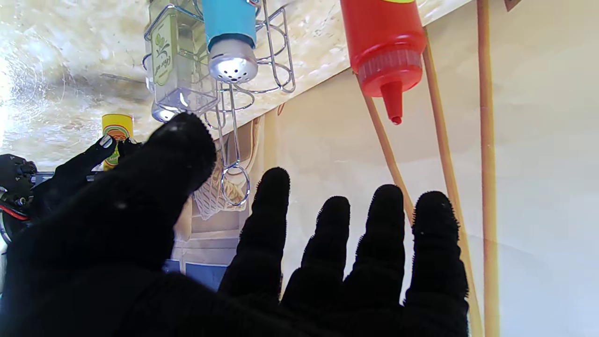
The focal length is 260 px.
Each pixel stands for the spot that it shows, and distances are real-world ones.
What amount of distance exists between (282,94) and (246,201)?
0.242 m

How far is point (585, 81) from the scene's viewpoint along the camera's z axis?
23.6cm

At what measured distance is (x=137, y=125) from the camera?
50.4cm

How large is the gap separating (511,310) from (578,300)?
0.056 metres

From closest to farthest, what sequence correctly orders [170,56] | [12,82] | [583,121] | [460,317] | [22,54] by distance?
[460,317] < [170,56] < [583,121] < [22,54] < [12,82]

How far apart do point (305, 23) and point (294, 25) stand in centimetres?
1.4

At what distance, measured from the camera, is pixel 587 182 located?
0.233 meters

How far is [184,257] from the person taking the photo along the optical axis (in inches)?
28.37

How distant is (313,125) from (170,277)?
427mm

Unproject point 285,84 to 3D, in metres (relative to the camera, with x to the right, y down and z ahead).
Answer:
(-0.019, -0.146, 0.424)

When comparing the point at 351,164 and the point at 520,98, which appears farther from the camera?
the point at 351,164

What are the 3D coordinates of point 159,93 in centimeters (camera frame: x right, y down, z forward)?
(-11.4, -6.6, 21.2)

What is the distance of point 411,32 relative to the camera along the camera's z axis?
14.7 cm

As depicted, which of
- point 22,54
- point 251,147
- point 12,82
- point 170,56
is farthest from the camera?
point 251,147

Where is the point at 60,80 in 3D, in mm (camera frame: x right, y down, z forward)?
(-303, -118, 322)

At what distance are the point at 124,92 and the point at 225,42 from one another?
0.911ft

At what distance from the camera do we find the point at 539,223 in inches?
10.03

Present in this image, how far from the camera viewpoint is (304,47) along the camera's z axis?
333 millimetres

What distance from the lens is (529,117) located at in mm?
265

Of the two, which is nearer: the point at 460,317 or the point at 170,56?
the point at 460,317

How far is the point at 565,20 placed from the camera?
24.7 cm

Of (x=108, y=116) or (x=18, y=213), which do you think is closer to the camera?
(x=18, y=213)

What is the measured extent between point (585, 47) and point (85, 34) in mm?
491
